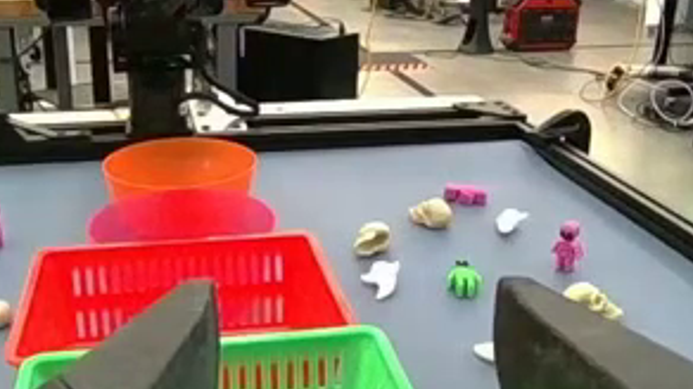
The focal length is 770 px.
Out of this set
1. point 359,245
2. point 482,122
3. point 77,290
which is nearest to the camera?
point 77,290

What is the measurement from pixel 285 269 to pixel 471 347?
0.113 metres

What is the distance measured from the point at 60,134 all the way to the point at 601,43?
181.93 inches

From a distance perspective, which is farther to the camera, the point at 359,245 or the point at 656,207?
the point at 656,207

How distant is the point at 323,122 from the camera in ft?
2.732

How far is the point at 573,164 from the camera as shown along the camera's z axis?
2.347 ft

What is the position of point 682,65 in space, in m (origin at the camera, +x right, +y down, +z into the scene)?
(1.741, -0.675, 4.178)

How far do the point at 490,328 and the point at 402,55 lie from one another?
4.057m

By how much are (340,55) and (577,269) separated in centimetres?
229.1

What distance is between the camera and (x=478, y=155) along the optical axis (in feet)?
2.505

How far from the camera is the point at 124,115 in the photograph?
0.773m

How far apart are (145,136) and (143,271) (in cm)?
31.9

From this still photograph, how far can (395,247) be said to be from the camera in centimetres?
55.5

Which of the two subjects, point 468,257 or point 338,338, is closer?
point 338,338

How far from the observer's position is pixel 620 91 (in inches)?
165.70

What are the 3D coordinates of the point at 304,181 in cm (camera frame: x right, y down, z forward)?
(-3.8, -1.1, 67.4)

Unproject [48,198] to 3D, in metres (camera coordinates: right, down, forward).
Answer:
(-0.244, 0.003, 0.612)

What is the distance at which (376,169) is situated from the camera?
2.321 ft

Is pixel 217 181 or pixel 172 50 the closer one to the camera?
pixel 217 181

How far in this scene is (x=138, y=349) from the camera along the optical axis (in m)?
0.080

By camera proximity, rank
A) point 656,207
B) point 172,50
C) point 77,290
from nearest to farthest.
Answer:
1. point 77,290
2. point 656,207
3. point 172,50

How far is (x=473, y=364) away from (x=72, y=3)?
365 mm

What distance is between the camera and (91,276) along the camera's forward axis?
0.413m
